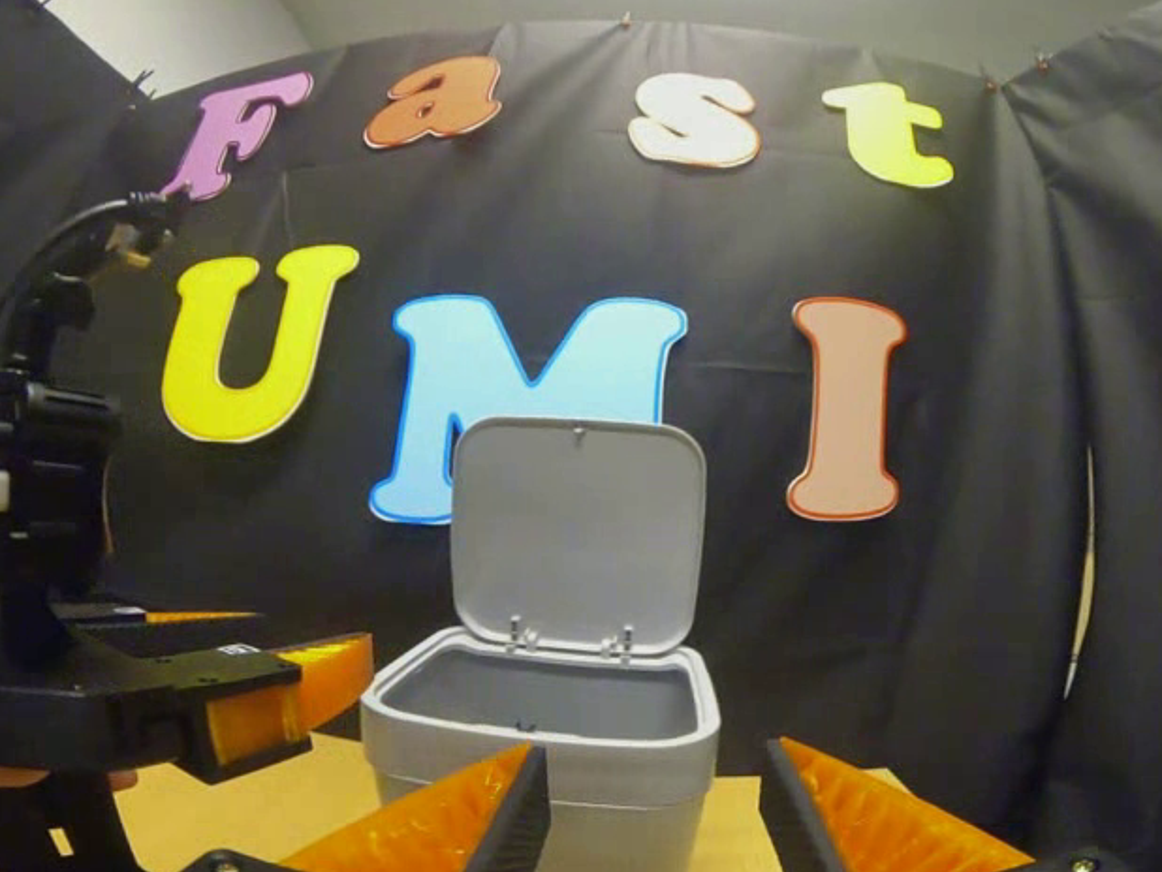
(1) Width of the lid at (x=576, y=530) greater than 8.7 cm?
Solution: yes
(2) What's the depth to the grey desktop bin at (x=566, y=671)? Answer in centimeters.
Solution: 46.0 cm
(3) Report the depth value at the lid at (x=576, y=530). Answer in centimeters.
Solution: 44.8 cm
